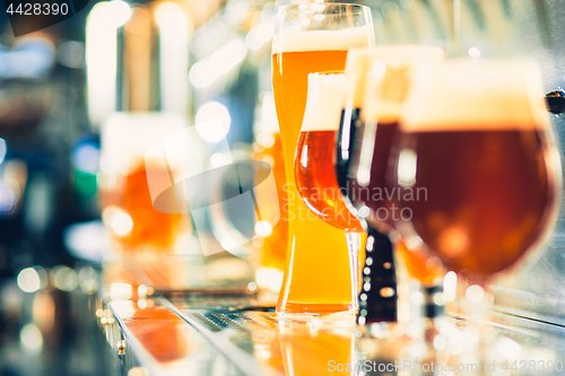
**Question:** I'm curious how long the blurred beer glass at x=373, y=163 is.
**Answer:** about 17.7 centimeters

**Question:** Roughly how long would you say the beer glass at x=290, y=73 is?
**Answer:** about 23.7 centimeters

**Question:** Which is farther from the spot the photo was taken from, the beer glass at x=290, y=73 or the blurred beer glass at x=373, y=163?
**Answer:** the beer glass

